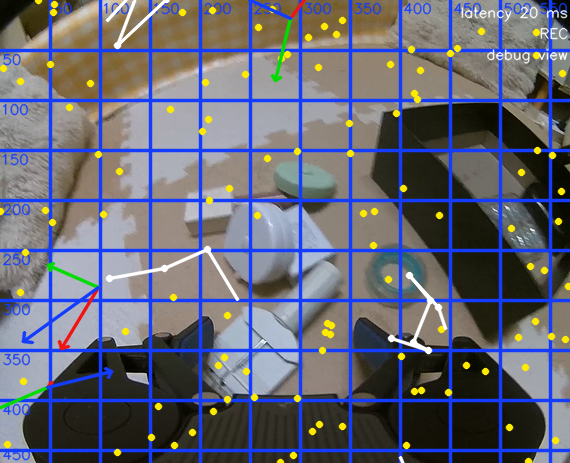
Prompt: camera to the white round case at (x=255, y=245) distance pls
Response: 6.4 in

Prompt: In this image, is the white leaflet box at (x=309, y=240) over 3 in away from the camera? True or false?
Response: True

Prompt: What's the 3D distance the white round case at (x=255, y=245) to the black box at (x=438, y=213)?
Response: 5.1 in

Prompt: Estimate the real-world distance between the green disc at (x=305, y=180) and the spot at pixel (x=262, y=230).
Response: 2.7 in

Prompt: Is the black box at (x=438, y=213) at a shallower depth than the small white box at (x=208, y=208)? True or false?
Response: True

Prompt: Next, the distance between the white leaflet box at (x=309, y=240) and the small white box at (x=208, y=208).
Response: 3.3 in

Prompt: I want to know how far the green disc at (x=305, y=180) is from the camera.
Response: 7.8 in

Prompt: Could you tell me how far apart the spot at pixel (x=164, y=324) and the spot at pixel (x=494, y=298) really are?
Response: 9.1 in

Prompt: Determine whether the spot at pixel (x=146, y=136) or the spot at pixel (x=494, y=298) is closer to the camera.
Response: The spot at pixel (x=494, y=298)

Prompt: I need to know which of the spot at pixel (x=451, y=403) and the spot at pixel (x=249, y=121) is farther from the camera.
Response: The spot at pixel (x=249, y=121)

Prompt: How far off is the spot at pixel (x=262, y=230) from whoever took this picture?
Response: 6.2 in

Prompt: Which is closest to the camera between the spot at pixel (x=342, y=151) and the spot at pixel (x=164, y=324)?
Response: The spot at pixel (x=164, y=324)

